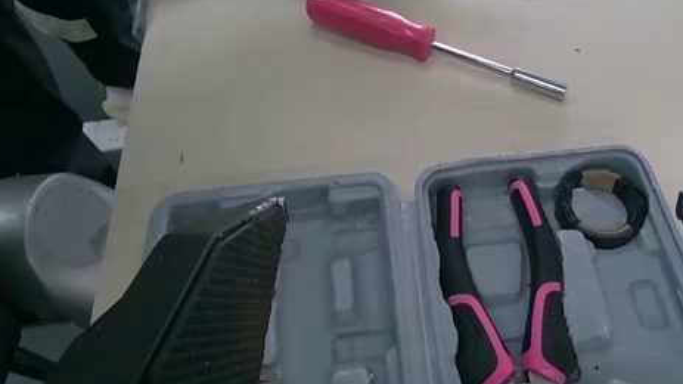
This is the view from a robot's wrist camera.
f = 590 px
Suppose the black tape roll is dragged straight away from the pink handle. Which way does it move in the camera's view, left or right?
Right
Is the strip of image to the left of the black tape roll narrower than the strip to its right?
No
